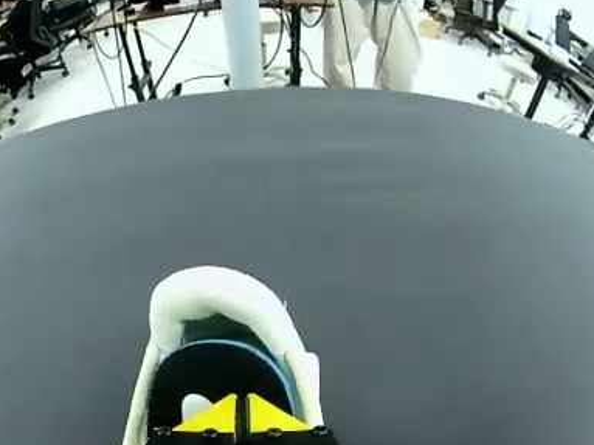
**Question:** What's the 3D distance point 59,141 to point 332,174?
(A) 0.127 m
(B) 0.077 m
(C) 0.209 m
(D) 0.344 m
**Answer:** D

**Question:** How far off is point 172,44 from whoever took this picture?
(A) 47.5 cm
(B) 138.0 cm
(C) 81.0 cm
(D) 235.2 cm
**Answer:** D

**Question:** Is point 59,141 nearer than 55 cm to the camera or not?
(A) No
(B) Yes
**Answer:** B

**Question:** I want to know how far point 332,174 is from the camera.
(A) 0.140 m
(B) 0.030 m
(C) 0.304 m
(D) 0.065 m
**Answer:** C

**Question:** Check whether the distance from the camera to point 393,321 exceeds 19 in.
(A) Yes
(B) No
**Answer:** B

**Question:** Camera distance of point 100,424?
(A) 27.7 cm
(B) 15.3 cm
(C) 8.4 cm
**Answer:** B

